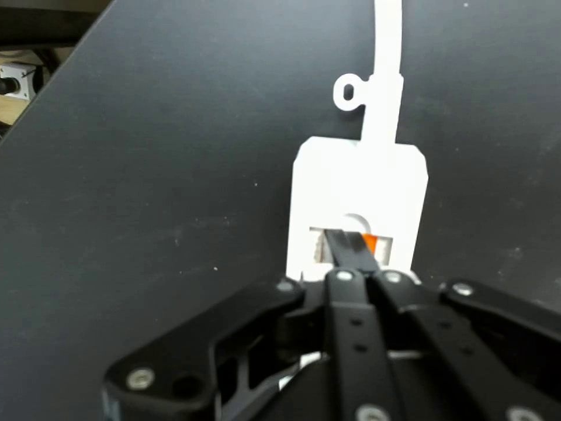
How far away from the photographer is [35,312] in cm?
27.5

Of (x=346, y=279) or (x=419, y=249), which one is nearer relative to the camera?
(x=346, y=279)

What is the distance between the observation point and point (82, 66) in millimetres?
205

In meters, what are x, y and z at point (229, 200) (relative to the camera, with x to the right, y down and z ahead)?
(-0.026, -0.005, 0.216)

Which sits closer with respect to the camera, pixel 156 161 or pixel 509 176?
pixel 509 176

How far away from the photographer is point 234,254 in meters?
0.227

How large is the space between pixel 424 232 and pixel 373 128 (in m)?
0.063

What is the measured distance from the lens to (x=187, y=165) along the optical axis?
0.700 ft

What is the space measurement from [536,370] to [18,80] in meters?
1.193

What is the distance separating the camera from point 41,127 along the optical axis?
0.222 m

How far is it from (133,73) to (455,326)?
176 millimetres

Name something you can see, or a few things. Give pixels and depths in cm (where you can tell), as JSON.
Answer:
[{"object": "black table", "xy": [124, 204], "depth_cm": 22.9}, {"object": "extension cord", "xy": [359, 182]}]

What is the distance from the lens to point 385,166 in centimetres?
15.8

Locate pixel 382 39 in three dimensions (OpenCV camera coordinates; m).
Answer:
(0.037, -0.063, 0.159)

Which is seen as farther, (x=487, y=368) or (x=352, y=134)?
(x=352, y=134)

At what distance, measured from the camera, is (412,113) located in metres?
0.183

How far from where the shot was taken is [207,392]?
3.38 inches
